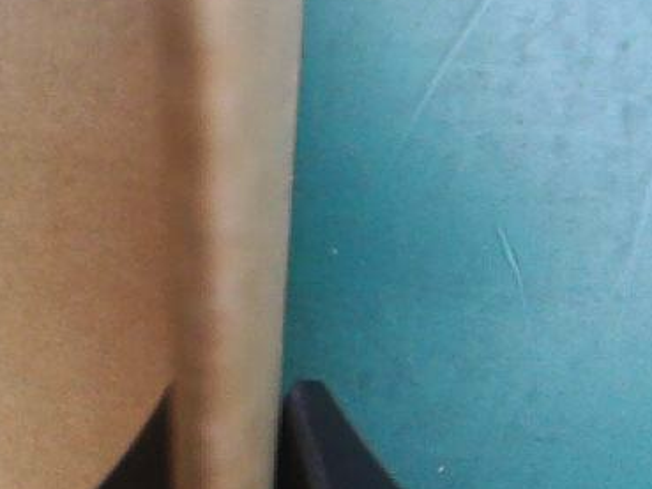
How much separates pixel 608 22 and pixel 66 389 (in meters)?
0.12

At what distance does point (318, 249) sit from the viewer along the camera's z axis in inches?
6.72

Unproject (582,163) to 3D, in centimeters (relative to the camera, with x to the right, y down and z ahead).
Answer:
(4.7, -1.5, 16.6)

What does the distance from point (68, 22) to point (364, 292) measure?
7.6 cm

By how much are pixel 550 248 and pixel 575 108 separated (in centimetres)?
2.6

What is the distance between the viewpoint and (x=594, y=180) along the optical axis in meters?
0.17

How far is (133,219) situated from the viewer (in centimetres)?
16.6

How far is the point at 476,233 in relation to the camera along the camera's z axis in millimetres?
170

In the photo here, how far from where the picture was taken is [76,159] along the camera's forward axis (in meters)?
0.16

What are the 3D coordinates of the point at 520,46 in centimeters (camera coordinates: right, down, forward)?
(3.4, -3.5, 16.0)

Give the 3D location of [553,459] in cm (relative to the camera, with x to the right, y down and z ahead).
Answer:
(4.5, 4.3, 18.3)

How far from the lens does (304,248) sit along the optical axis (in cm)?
17.1

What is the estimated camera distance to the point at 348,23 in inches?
6.24

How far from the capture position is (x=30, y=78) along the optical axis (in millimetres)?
158

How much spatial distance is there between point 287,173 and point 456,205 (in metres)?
0.03

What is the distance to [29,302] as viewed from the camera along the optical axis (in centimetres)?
17.1

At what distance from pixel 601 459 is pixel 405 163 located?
72 mm

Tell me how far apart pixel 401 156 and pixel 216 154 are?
0.115ft
